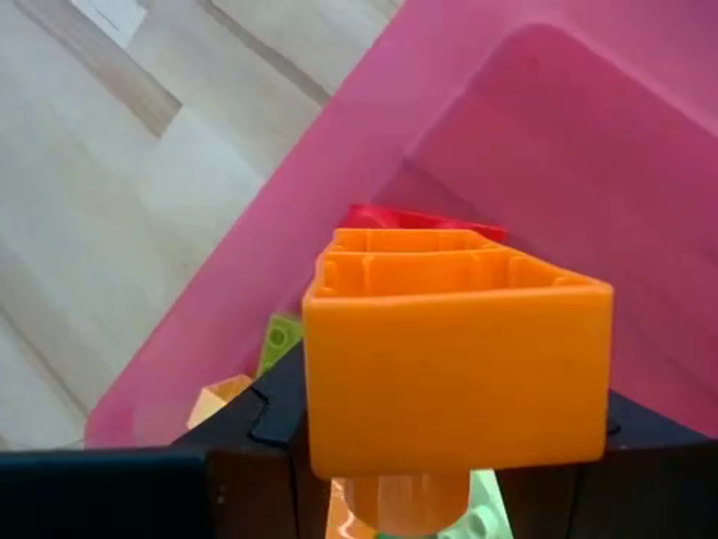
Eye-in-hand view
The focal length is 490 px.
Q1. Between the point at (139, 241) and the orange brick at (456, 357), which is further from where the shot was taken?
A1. the point at (139, 241)

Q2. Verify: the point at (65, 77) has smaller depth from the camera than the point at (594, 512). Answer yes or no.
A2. no

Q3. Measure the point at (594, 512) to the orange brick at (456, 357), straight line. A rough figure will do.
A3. 1 inch

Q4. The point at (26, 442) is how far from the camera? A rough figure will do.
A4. 11 inches

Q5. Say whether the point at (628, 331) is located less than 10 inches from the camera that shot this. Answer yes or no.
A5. yes

